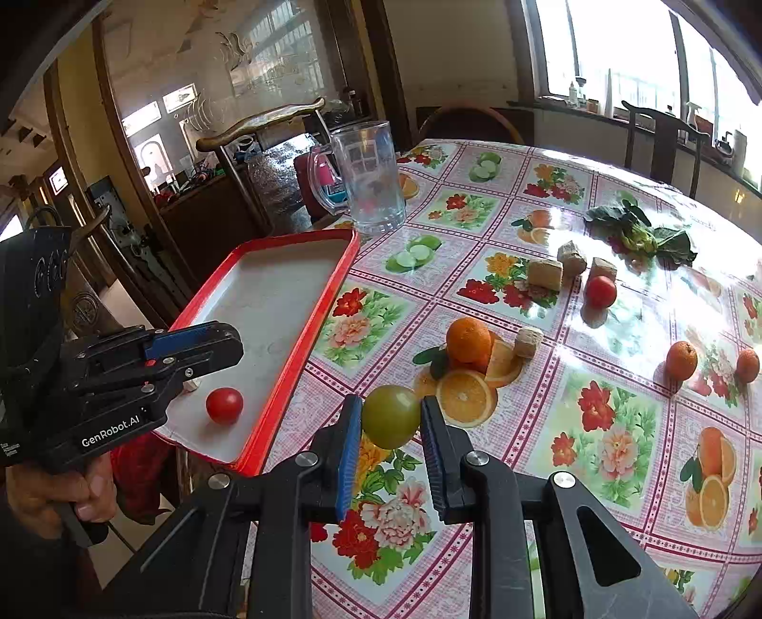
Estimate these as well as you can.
In camera directions, the red tomato at <226, 400> must be moved to the small tan block at <546, 274> by 0.283 m right, 0.111 m up and 0.046 m forward.
Horizontal move in the image needed to bring the red tomato at <226, 400> to the small orange at <469, 340>: right.
The way the green round fruit at <390, 409> must go, vertically in the frame, to land at the small tan block at <546, 274> is up.
the small orange at <469, 340> is the destination; in depth from the camera, the green round fruit at <390, 409> goes farther
compared to the green round fruit at <390, 409>, the small tan block at <546, 274> is more to the right in this shot.
